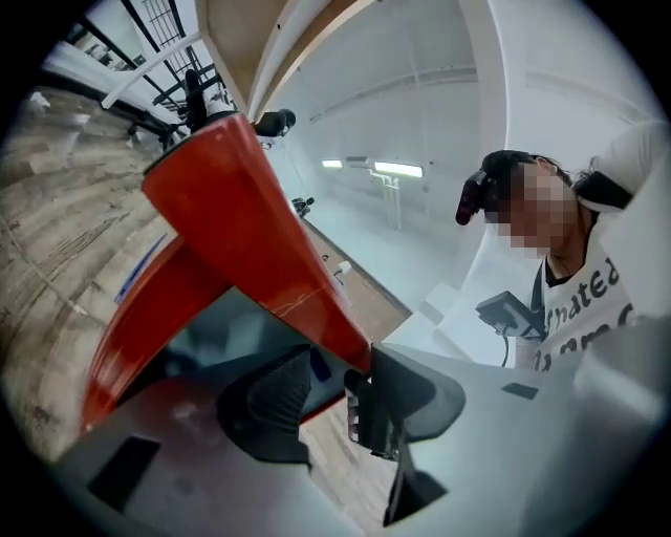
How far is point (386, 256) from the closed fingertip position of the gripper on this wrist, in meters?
3.446

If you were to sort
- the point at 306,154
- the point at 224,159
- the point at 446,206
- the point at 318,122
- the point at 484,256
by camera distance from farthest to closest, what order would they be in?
the point at 306,154, the point at 318,122, the point at 446,206, the point at 484,256, the point at 224,159

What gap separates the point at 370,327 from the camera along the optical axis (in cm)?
263.5

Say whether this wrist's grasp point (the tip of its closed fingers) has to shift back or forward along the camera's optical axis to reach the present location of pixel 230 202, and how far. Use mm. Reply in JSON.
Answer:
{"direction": "back", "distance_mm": 70}

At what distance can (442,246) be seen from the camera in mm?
3050

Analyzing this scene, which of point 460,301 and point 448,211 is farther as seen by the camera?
point 448,211

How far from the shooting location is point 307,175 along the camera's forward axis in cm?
546.2

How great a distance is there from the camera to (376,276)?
3164mm

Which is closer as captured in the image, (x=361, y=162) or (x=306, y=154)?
(x=361, y=162)

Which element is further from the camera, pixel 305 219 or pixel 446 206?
pixel 305 219

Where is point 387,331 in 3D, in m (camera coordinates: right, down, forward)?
(0.806, 1.077, 2.492)

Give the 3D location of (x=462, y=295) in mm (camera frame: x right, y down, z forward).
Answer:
(1990, 445, 2166)

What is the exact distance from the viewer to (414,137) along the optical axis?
7.683 ft

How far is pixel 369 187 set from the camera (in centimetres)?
380.5

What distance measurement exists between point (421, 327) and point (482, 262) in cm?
168.4

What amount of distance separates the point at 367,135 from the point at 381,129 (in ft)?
1.675

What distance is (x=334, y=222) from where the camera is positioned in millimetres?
4784

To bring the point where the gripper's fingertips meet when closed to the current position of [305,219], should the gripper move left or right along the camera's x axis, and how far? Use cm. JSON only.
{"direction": "left", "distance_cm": 121.8}

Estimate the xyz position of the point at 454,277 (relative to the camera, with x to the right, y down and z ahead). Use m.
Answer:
(1.747, 0.148, 2.103)

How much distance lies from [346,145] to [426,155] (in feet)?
8.713

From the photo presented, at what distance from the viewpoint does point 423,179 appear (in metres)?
2.693

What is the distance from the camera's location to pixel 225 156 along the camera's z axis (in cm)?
3.6

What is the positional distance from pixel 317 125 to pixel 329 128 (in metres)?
0.763

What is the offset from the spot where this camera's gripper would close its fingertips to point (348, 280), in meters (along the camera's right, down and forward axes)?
(0.197, 0.227, 3.312)

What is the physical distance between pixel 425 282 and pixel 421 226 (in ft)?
4.869

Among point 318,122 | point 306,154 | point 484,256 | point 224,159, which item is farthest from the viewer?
point 306,154

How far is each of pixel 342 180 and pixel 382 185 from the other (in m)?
1.982
